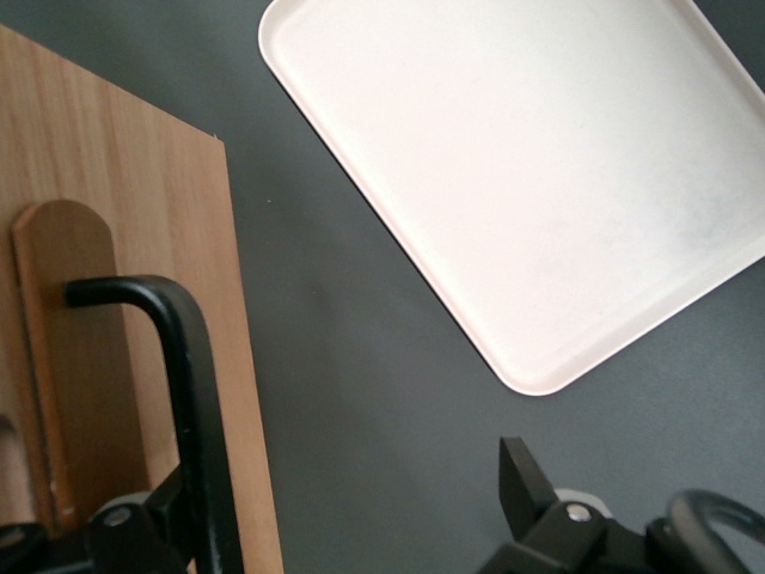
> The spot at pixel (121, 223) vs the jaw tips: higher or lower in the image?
Higher
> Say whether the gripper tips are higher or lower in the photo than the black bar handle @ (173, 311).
Lower
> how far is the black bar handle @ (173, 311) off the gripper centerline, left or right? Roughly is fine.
0.04 m left
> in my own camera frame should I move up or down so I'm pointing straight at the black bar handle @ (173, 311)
Up
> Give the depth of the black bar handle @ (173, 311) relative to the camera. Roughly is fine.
0.11 m
